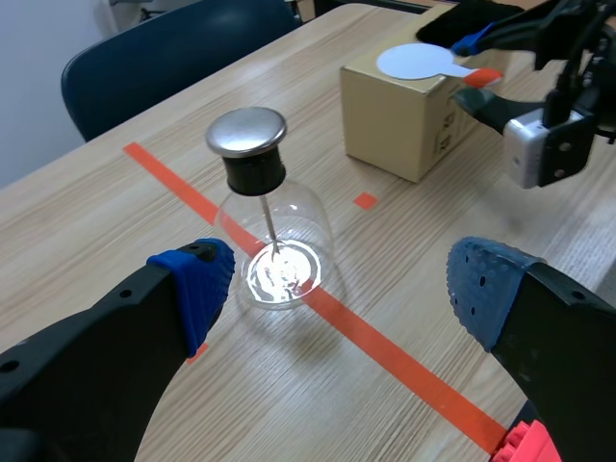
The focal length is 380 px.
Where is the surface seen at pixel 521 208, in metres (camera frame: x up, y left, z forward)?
(0.029, -0.199, 0.355)

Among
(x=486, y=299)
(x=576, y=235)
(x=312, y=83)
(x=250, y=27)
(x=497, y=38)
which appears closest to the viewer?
(x=486, y=299)

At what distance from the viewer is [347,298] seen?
1.049 feet

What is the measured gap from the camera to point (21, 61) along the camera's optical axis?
1226mm

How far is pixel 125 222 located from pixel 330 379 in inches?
11.32

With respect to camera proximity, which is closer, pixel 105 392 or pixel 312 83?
pixel 105 392

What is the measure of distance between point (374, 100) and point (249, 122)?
0.172m

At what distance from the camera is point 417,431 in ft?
0.816

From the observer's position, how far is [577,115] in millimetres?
223

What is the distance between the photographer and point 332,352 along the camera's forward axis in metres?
0.292

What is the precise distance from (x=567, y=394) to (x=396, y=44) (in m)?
0.377

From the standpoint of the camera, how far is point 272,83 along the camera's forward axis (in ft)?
1.875

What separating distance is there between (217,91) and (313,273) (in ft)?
1.263

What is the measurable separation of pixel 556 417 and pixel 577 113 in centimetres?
21.0

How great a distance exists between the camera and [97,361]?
7.4 centimetres

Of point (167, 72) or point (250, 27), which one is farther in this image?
point (250, 27)

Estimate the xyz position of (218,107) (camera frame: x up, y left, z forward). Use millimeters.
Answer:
(191, 135, 547)

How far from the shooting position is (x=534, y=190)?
14.42 inches

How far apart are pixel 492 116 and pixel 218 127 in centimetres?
21.5

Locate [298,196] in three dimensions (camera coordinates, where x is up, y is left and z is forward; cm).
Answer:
(3.0, 0.9, 27.1)

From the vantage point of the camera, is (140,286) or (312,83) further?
(312,83)

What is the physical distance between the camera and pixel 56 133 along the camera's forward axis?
1333 millimetres

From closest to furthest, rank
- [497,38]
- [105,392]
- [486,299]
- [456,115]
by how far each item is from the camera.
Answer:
[105,392]
[486,299]
[497,38]
[456,115]
